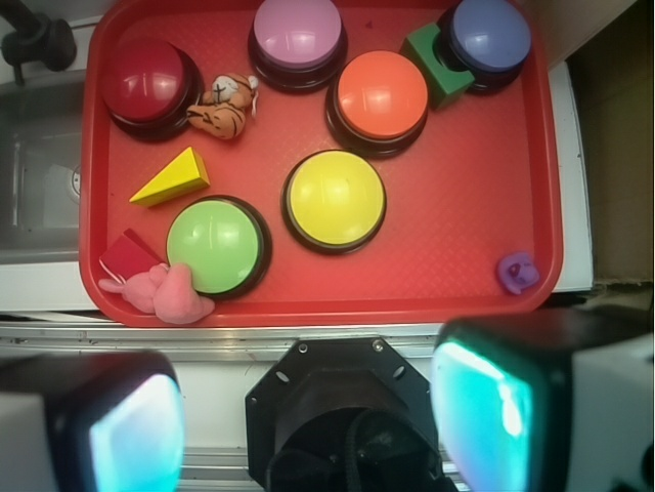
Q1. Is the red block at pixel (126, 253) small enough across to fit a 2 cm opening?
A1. No.

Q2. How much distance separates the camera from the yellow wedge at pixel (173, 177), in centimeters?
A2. The camera is 25.7 cm from the yellow wedge at pixel (173, 177).

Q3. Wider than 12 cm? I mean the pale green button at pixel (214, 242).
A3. No.

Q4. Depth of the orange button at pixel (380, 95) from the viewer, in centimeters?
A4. Its depth is about 25.7 cm.

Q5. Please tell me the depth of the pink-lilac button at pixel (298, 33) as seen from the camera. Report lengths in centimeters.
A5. Maybe 25.8 cm.

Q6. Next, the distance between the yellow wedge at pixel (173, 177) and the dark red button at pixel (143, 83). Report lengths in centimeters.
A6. roughly 8.0 cm

